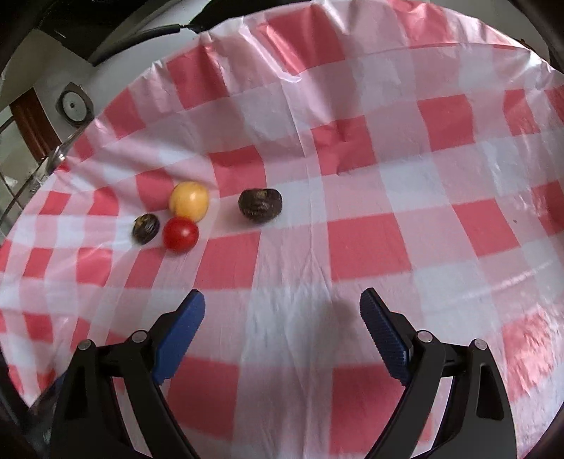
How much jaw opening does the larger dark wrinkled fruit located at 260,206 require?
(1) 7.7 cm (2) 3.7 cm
2
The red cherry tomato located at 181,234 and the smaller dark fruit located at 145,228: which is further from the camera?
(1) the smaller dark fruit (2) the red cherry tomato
1
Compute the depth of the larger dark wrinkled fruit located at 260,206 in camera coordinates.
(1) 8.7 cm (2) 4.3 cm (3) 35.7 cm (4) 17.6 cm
4
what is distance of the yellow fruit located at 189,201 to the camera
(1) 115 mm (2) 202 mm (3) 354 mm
2
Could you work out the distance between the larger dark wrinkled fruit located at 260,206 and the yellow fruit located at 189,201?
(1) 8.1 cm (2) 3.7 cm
1
